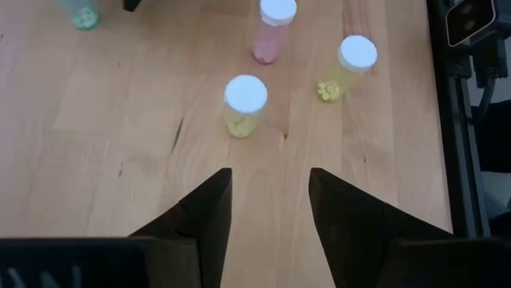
Measured against the claw, the pink bottle at x=278, y=3 lies right.
Per the wrist feed, pointing the jaws at the yellow bottle at x=356, y=49 needs a move up.
Measured sideways from the fingers, the position of the yellow bottle at x=356, y=49 is 6.8 cm to the right.
As shown by the wrist cam, the gripper reaches the pink bottle at x=278, y=3 in aim by moving up.
Along the tool axis, the yellow bottle at x=356, y=49 sits beyond the tool tip by 10.5 cm.
In the gripper's forward direction, the gap from the tips to the pink bottle at x=278, y=3 measures 12.4 cm.
